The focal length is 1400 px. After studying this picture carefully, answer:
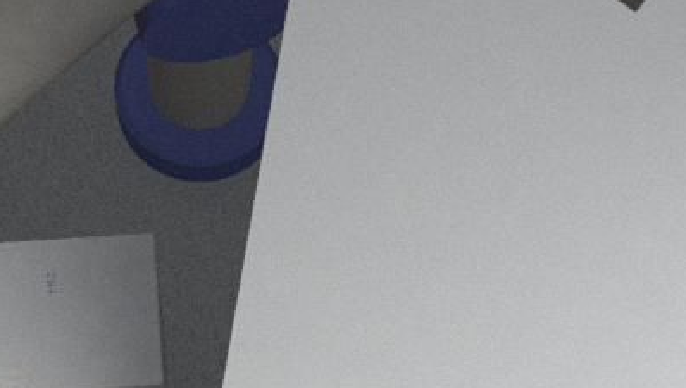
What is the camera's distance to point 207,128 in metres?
0.770

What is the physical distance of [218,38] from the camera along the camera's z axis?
634 millimetres

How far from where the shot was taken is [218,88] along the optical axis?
0.721 metres

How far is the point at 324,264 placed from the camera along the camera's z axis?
0.236m

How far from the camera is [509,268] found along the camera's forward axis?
0.239 meters

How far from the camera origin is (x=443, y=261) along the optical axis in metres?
0.238

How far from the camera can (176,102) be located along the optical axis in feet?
2.425

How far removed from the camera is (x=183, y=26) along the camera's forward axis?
61.3cm

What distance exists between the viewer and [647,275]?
241 mm

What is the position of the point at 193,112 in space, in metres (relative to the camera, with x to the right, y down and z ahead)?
(-0.079, -0.043, 0.748)
